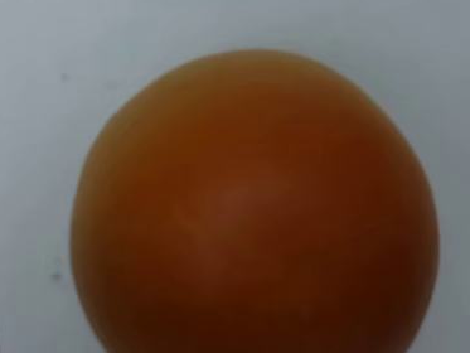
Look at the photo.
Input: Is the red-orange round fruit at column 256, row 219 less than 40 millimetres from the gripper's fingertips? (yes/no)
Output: Yes
